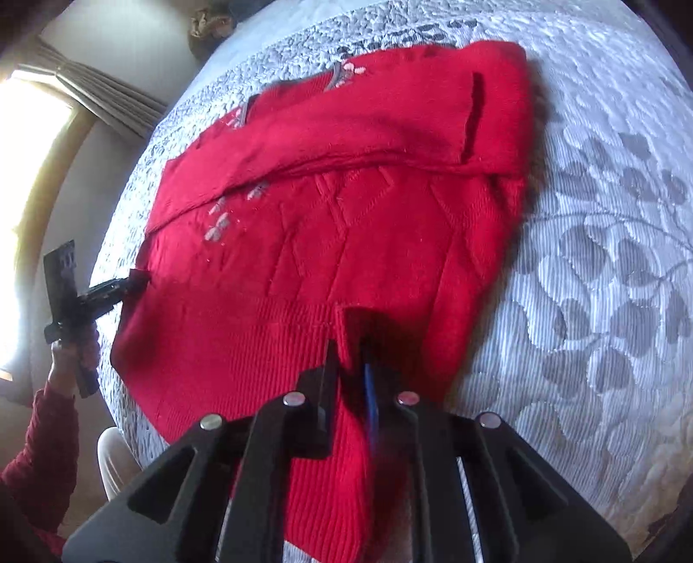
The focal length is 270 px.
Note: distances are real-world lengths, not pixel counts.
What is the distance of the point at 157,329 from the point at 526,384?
0.996ft

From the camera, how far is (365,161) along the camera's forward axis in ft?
0.52

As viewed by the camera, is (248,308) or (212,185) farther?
(212,185)

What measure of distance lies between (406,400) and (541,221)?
103 mm

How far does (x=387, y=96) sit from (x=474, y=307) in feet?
0.57

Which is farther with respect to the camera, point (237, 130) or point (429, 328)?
point (237, 130)

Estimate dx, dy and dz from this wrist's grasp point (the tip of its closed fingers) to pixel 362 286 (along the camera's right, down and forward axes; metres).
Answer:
(0.007, -0.035, 0.007)

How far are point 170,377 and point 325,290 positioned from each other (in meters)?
0.17

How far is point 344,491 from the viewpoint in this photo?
0.337 ft

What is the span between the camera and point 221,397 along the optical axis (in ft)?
0.51

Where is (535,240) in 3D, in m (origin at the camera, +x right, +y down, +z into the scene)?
(0.088, -0.021, 0.100)

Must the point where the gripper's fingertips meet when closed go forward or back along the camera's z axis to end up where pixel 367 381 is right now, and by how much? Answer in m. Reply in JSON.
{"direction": "back", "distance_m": 0.039}

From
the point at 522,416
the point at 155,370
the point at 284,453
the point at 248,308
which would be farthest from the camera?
the point at 155,370

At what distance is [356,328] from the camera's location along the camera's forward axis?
0.382 ft

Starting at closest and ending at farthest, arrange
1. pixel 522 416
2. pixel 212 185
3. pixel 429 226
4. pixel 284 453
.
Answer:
pixel 284 453
pixel 522 416
pixel 429 226
pixel 212 185

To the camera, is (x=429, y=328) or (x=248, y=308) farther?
(x=248, y=308)

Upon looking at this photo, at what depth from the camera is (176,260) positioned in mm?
244

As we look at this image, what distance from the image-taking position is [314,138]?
0.19 meters

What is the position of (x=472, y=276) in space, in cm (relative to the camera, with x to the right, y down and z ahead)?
(5.5, -0.4, 10.9)

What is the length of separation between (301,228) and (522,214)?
131 mm

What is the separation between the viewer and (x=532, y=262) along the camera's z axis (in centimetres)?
9.9

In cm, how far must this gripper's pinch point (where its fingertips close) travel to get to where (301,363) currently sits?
2.8

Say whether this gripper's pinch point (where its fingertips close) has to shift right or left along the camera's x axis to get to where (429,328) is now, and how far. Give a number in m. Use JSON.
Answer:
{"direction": "right", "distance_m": 0.036}

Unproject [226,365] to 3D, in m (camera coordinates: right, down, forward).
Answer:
(-0.082, 0.055, 0.162)

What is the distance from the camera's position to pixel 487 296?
10.6 centimetres

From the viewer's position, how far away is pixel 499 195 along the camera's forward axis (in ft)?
0.37
